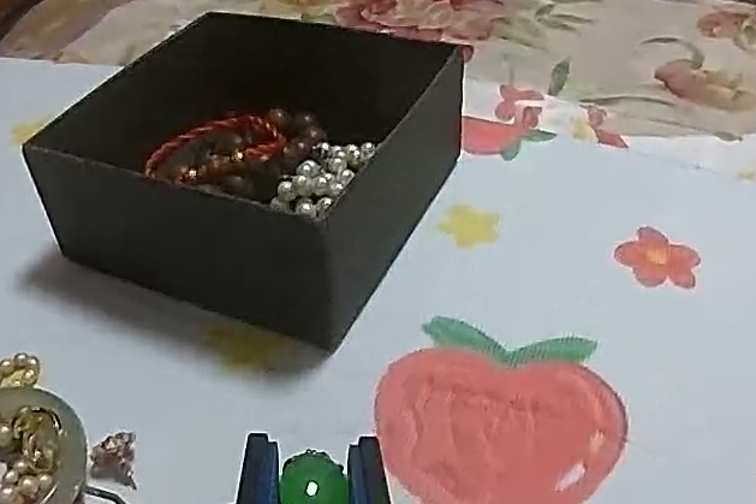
**Question:** Can you see a bright green stone? (yes/no)
**Answer:** yes

**Question:** Locate any tablecloth with one point. (Use "none" if it's out of view.)
**Answer:** (677, 334)

**Question:** Locate the matte black box with one point. (Use "none" if it's out of view.)
**Answer:** (244, 237)

